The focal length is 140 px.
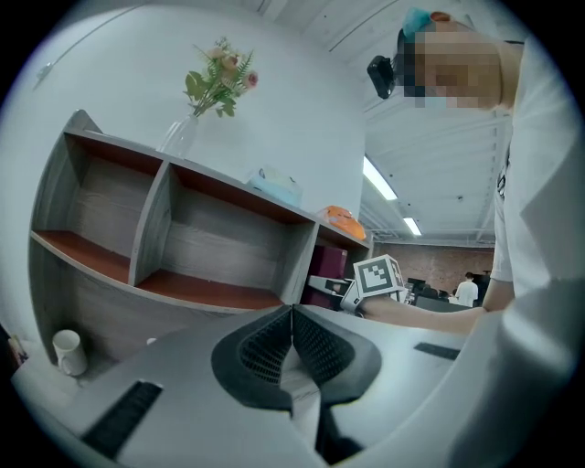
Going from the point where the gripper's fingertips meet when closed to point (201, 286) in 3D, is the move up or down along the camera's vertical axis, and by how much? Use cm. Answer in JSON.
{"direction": "down", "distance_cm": 5.7}

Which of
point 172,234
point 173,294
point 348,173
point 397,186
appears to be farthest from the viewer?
point 397,186

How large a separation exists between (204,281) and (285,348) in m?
0.285

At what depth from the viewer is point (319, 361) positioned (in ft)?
0.231

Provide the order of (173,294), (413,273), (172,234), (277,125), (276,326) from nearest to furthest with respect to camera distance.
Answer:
(276,326) < (173,294) < (172,234) < (277,125) < (413,273)

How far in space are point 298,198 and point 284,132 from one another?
0.288 metres

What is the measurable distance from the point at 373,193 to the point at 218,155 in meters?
3.133

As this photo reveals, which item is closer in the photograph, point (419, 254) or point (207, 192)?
point (207, 192)

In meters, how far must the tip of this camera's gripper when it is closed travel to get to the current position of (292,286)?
0.208

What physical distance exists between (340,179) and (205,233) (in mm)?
540

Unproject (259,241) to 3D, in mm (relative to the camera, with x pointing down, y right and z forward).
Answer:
(18, -93, 371)

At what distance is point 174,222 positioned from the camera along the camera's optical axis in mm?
262

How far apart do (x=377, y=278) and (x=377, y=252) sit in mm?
5653

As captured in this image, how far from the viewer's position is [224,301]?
231 millimetres

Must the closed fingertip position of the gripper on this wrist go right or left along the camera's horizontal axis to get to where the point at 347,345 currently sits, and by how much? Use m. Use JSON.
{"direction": "right", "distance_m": 0.019}

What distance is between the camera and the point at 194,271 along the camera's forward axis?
11.22 inches

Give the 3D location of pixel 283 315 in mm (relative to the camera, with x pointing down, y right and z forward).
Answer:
(60, -7, 93)

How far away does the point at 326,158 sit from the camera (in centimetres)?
51.0

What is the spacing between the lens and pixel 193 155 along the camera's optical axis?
0.894ft

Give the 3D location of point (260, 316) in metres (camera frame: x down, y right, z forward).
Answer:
(0.056, -0.023, 0.085)

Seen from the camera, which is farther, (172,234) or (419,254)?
(419,254)

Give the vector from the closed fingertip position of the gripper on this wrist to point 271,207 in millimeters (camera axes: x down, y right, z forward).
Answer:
(-112, -51, 169)

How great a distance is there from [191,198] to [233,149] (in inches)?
6.87

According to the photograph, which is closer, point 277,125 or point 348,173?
point 277,125

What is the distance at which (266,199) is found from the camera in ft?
0.810

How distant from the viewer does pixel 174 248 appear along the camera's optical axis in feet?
0.861

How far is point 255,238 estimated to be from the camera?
0.365 m
